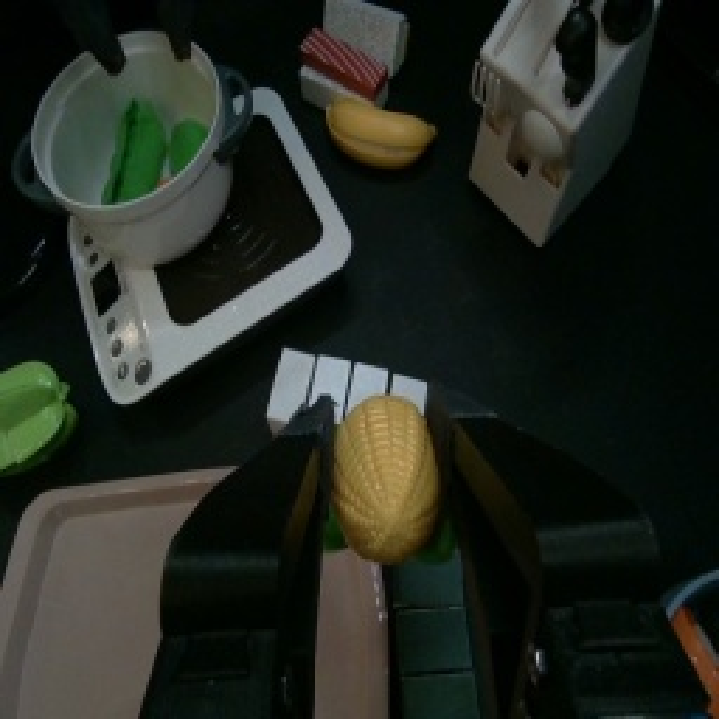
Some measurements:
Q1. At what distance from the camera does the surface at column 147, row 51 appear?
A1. The depth is 330mm.

